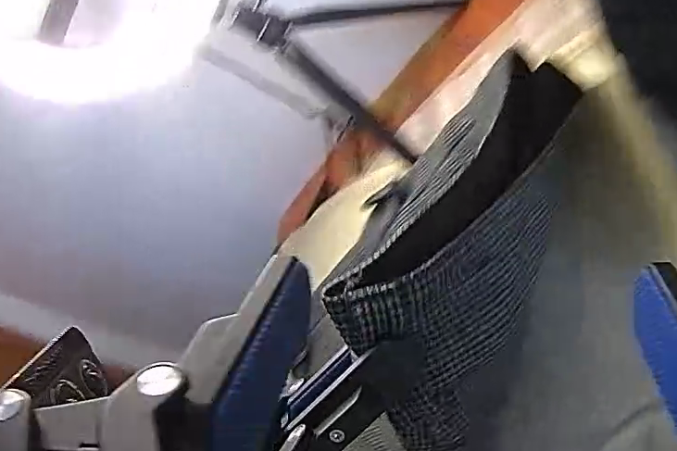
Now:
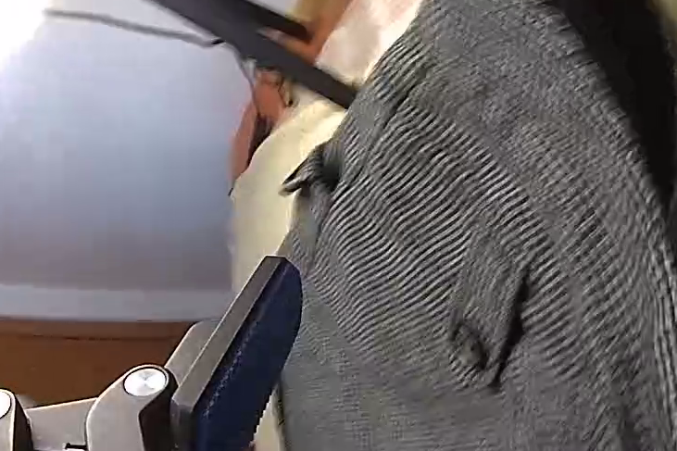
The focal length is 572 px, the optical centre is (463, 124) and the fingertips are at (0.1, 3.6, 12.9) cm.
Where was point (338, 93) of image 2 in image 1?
[408, 158]
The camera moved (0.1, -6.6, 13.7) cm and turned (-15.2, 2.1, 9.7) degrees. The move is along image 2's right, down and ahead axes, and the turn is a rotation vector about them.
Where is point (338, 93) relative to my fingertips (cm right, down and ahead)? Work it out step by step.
In image 1: (408, 158)
Lens distortion: small
Corrected for the turn = (408, 158) rotated by (15.2, -2.1, -9.7) degrees = (379, 16)
Parallax in y = 16 - 93 = -77 px
Pixels from centre = 16 - 124 = -108 px
Depth = (focal length · move down - pixels from centre · move ahead) / parallax = (572 · (-6.6) - (-108) · 13.7) / (-77) = (-3775.2 - (-1479.6)) / (-77) = -2295.6 / (-77) = 29.8 cm
Right of the camera = (x - centre x) · depth / focal length = (338 - 463) · 29.8 / 572 = -6.5 cm
Down from the camera = (y - centre y) · depth / focal length = (93 - 124) · 29.8 / 572 = -1.6 cm
From the fingertips = (right, down, depth) - fingertips = (-6.5, -1.6, 29.8) - (0.1, 3.6, 12.9) = (-6.6, -5.2, 16.9) cm
Between the fingers? no
